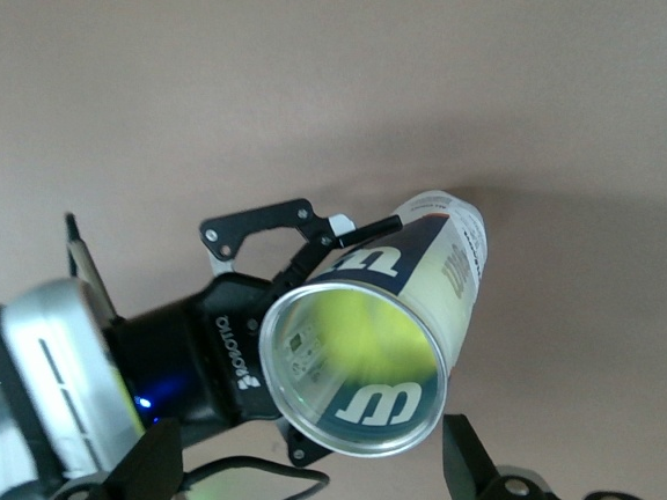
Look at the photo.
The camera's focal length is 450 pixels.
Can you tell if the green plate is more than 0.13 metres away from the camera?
green plate not visible
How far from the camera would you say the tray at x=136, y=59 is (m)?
not found
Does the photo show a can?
yes
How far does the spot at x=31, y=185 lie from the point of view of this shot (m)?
0.558
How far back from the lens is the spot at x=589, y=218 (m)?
0.304
